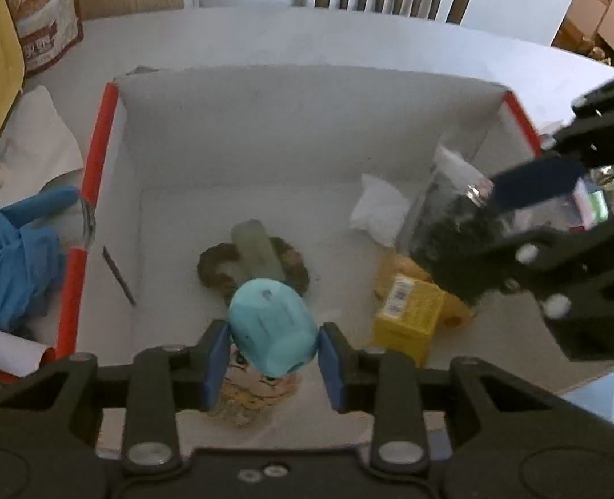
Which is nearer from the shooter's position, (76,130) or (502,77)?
(76,130)

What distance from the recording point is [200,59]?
40.1 cm

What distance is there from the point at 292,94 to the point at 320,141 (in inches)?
1.73

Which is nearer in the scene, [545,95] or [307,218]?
[307,218]

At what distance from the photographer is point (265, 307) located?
12.8cm

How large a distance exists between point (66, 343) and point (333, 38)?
1.414 feet

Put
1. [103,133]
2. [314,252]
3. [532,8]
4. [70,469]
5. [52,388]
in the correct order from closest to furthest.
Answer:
1. [70,469]
2. [52,388]
3. [103,133]
4. [314,252]
5. [532,8]

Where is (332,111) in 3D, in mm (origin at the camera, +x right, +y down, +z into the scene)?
(16, -86, 258)

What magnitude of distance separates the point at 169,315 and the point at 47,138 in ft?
0.661

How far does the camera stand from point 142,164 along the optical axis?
0.273 m

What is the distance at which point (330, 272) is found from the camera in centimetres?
30.2

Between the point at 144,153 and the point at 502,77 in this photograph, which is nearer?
the point at 144,153

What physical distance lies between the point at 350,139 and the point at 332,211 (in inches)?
2.51

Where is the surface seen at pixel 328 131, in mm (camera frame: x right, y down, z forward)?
(15, -77, 271)

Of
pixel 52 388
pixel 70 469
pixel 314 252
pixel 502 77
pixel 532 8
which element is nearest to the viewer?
pixel 70 469

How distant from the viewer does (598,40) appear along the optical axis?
5.505 feet

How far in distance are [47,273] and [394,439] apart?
0.269m

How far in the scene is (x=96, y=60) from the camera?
37.8 cm

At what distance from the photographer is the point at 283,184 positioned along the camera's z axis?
311 mm

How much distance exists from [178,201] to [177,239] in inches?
1.21

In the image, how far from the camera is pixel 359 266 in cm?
30.7

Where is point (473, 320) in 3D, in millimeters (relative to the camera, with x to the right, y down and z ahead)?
(117, 51, 282)

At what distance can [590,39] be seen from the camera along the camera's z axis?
5.574 ft
